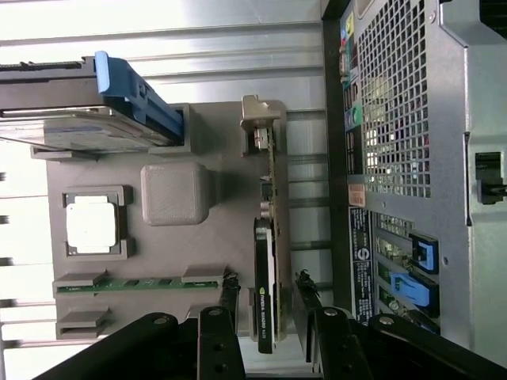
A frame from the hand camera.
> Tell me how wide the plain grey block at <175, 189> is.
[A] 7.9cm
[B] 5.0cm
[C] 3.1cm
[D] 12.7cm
[C] 3.1cm
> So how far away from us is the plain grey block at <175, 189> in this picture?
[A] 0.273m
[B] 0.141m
[B] 0.141m
